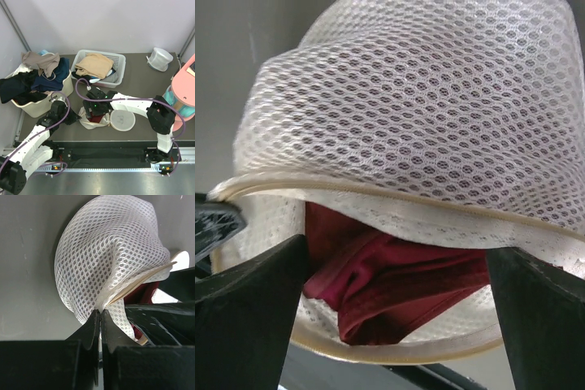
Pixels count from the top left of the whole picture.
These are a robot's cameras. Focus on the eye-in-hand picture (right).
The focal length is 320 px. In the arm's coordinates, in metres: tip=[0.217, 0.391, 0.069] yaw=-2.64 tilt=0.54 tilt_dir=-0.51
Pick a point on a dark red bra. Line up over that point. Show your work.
Dark red bra: pixel (389, 289)
Where the gripper would land: (396, 240)
Offset right in the image ≈ 0.002 m
Offset up in the image ≈ -0.016 m
Image right, in the arm's axes = (cos(yaw), sin(yaw)) = (cos(-2.64), sin(-2.64)) = (-0.877, -0.481)
Image up, in the arm's axes = (-sin(yaw), cos(yaw)) = (0.481, -0.877)
Move = offset right × image right + offset up × image up = 0.002 × (-0.877, -0.481) + (-0.016) × (0.481, -0.877) = (-0.009, 0.013) m
Goal = tip + move = (0.217, 0.391) + (-0.009, 0.013) = (0.208, 0.404) m
Distance to move = √((-0.009)² + 0.013²) = 0.016 m
Already lined up (within 0.02 m)? 0.016 < 0.02, so yes
